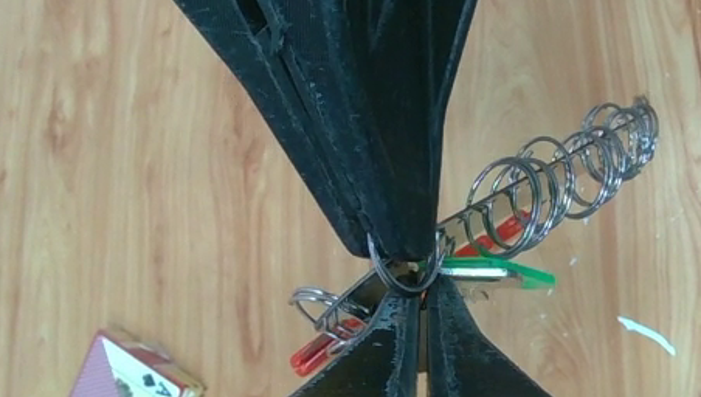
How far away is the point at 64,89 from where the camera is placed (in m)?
0.584

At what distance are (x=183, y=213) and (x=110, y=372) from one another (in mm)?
120

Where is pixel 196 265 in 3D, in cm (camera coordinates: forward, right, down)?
(48.7, -10.7, 4.8)

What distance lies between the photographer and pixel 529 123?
391mm

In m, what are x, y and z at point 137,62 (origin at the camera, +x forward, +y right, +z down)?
(0.551, -0.165, -0.106)

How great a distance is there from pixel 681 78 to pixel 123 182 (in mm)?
401

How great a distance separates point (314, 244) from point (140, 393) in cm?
15.4

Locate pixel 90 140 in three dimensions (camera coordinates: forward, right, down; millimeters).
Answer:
(559, -203, -46)

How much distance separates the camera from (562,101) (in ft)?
1.258

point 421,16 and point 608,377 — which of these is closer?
point 421,16

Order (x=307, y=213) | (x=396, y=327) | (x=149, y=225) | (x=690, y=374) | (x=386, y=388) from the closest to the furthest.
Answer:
(x=386, y=388)
(x=396, y=327)
(x=690, y=374)
(x=307, y=213)
(x=149, y=225)

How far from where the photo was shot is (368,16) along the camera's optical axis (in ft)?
0.356

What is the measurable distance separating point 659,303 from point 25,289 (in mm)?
475

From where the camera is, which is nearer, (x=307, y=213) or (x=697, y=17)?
(x=697, y=17)

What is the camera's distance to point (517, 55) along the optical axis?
402 mm

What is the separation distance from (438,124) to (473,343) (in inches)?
1.70

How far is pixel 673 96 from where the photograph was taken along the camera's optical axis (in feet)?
1.162

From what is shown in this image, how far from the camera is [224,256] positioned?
1.566 feet

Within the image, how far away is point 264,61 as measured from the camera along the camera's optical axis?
4.24 inches

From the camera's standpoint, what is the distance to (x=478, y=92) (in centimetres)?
41.0

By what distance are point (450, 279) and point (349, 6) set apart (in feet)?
0.204

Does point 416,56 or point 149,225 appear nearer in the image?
point 416,56

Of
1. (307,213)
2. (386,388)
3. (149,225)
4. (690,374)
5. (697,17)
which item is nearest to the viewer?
(386,388)
